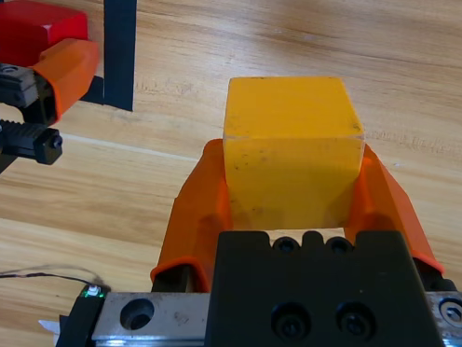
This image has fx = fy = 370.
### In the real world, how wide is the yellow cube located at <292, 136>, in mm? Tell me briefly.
Around 44 millimetres across.

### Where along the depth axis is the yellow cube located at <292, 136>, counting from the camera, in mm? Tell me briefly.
About 109 millimetres.

